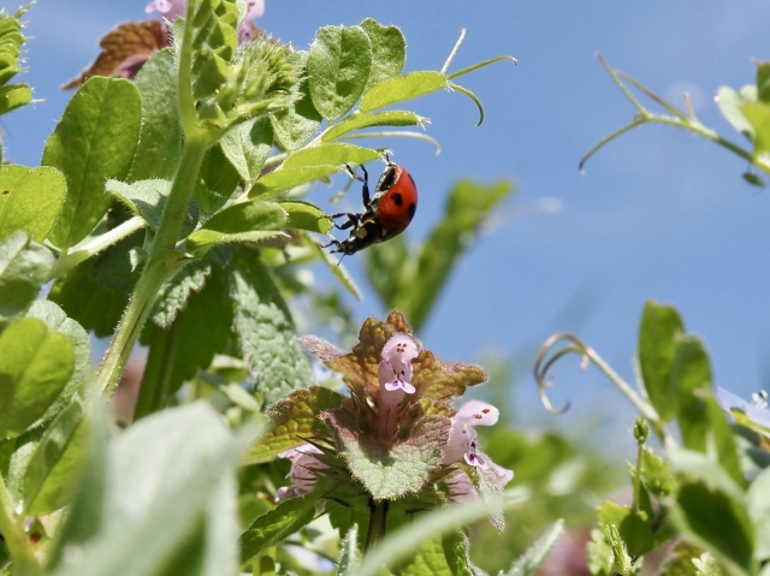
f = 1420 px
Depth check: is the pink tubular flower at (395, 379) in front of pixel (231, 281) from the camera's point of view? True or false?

True

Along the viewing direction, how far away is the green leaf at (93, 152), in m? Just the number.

0.107

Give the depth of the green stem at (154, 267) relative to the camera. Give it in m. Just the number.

0.099

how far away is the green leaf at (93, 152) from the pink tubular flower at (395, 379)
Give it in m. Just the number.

0.029

